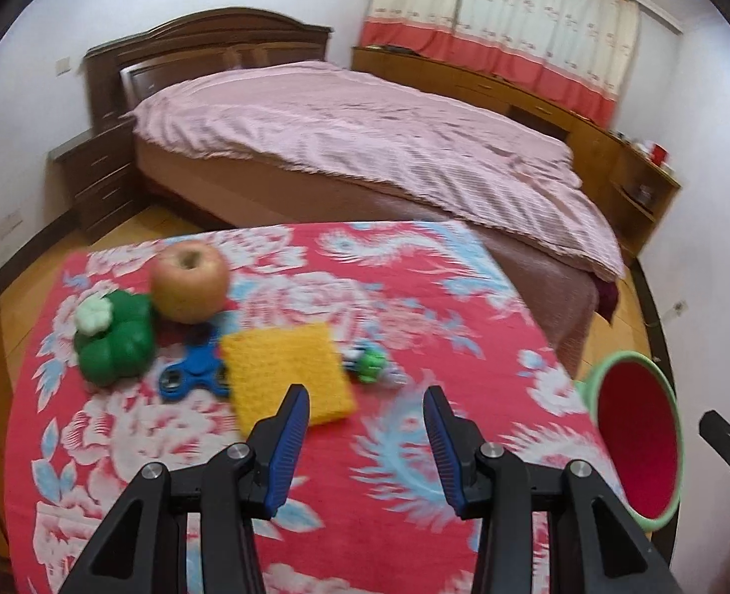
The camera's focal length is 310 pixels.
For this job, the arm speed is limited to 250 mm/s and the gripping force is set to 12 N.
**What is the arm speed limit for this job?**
The arm speed limit for this job is 250 mm/s.

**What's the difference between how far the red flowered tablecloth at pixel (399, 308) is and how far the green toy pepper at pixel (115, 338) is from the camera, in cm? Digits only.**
10.2

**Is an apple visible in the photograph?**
Yes, an apple is visible in the photograph.

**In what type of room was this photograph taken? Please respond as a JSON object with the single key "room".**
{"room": "bedroom"}

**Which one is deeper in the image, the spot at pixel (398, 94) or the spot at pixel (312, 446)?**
spot at pixel (398, 94)

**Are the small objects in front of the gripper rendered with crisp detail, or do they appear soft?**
The small objects appear somewhat soft and blurred rather than crisply detailed.

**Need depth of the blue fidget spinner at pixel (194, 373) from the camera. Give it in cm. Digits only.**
19.6

